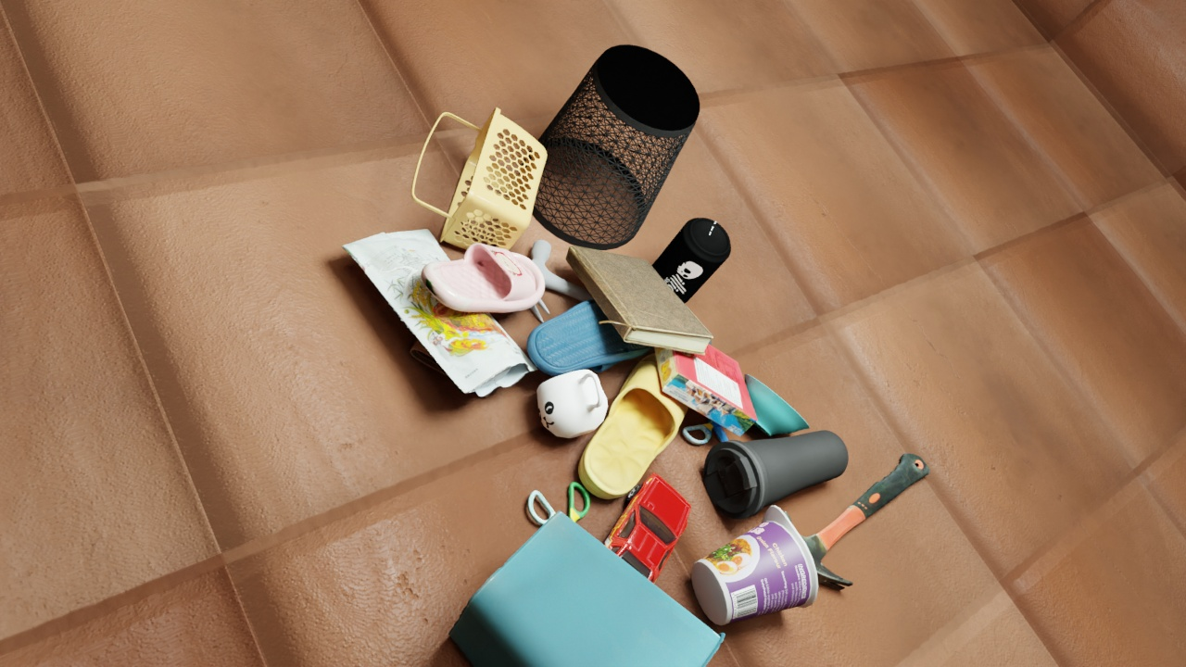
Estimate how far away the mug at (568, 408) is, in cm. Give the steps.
Edges: (537, 404), (609, 404)
True size ≈ 9.3 cm
Apparent size = 609 − 537 = 72 px
Focal length ≈ 850 px
Depth = focal length × true size ÷ apparent size = 850 × 9.3 ÷ 72 = 109.8 cm
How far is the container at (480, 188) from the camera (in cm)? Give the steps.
Edges: (498, 108), (499, 248)
True size ≈ 20.0 cm
Apparent size = √((499 − 498)² + (248 − 108)²) = 140 px
Depth = focal length × true size ÷ apparent size = 850 × 20.0 ÷ 140 = 121.4 cm
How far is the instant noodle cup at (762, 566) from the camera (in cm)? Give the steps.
Edges: (704, 614), (806, 541)
True size ≈ 15.9 cm
Apparent size = √((806 − 704)² + (614 − 541)²) = 125 px
Depth = focal length × true size ÷ apparent size = 850 × 15.9 ÷ 125 = 108.1 cm
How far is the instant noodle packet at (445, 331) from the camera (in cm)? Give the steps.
Edges: (381, 233), (504, 387)
True size ≈ 25.7 cm
Apparent size = √((504 − 381)² + (387 − 233)²) = 197 px
Depth = focal length × true size ÷ apparent size = 850 × 25.7 ÷ 197 = 110.9 cm
